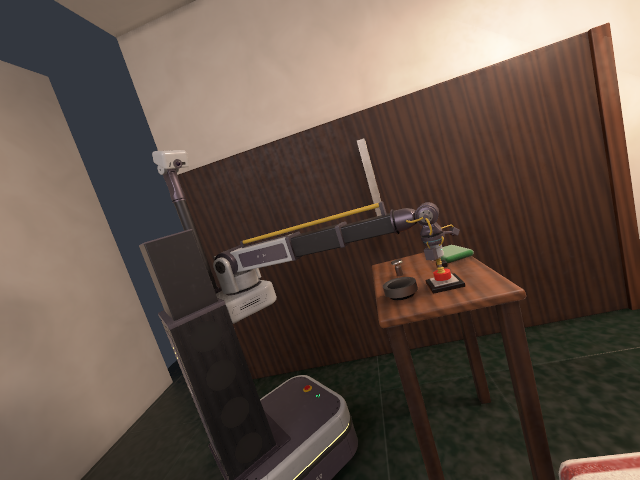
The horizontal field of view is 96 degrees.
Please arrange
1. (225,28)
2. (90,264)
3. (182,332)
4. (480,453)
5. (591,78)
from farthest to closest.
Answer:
1. (90,264)
2. (225,28)
3. (591,78)
4. (480,453)
5. (182,332)

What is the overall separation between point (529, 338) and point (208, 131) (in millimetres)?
2462

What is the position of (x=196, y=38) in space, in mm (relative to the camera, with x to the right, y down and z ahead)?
(-803, -1311, 1886)

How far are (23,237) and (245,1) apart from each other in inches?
78.68

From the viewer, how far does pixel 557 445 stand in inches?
44.76

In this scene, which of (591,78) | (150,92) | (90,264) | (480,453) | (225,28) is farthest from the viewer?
(90,264)

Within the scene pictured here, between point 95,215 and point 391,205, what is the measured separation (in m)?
2.268

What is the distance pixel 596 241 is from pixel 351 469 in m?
1.866

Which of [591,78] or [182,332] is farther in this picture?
[591,78]

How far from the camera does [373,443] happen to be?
138.6 centimetres

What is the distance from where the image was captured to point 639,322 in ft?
5.376

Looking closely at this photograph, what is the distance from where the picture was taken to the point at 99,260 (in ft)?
7.274

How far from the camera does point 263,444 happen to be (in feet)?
3.837

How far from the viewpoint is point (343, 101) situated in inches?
72.30

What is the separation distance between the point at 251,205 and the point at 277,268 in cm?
47.0

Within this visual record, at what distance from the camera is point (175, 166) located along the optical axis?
1246 mm

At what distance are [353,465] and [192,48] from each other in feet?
8.358

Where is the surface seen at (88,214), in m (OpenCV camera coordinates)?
(-1.781, -0.196, 2.230)

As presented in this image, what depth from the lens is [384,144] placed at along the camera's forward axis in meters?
1.785

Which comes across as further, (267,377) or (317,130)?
(267,377)

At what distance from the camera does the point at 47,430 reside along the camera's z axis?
164.3 cm

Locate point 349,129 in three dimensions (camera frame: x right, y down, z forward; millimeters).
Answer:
(183, -685, 1797)

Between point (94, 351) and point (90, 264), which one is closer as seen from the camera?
point (94, 351)
